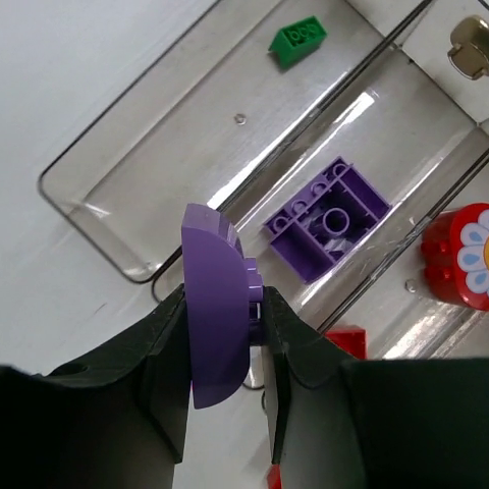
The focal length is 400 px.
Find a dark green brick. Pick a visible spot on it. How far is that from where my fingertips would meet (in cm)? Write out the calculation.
Where the fingertips would meet: at (226, 293), depth ≈ 14.9 cm
Dark green brick: at (296, 40), depth ≈ 24.8 cm
Ahead = object depth − fingertip depth = 24.8 − 14.9 = 9.9 cm
Right of the fingertips ≈ 4.0 cm
Down from the fingertips ≈ -14.8 cm
Straight-line distance = √(ahead² + right² + down²) = √(9.9² + 4.0² + (-14.8)²) = 18.2 cm
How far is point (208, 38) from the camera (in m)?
0.26
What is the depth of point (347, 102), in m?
0.27
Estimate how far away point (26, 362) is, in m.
0.26
